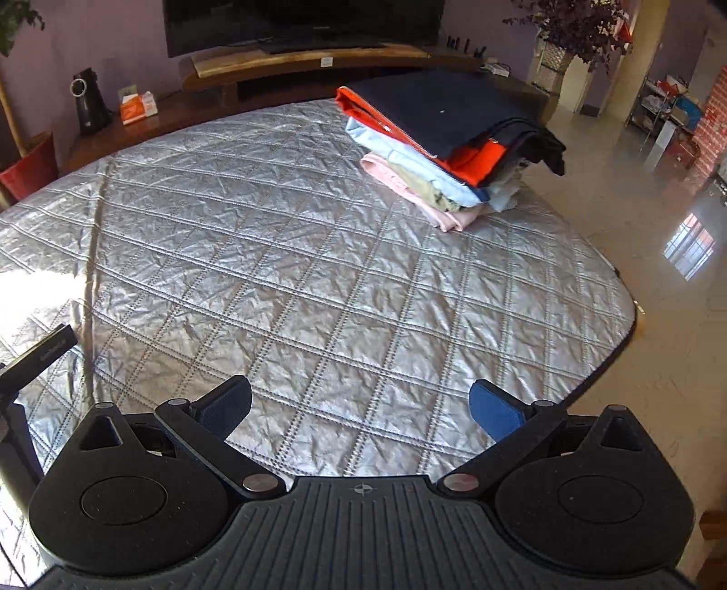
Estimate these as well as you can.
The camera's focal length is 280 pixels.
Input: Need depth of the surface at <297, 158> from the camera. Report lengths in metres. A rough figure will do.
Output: 0.44
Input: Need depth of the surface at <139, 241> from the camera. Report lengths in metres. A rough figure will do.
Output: 0.32
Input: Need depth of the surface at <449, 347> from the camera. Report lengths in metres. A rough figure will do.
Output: 0.29
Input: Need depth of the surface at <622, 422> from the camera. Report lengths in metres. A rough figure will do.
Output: 0.07
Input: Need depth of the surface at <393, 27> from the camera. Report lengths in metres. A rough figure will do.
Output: 0.94
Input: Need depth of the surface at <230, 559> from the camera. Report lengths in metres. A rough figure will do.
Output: 0.04
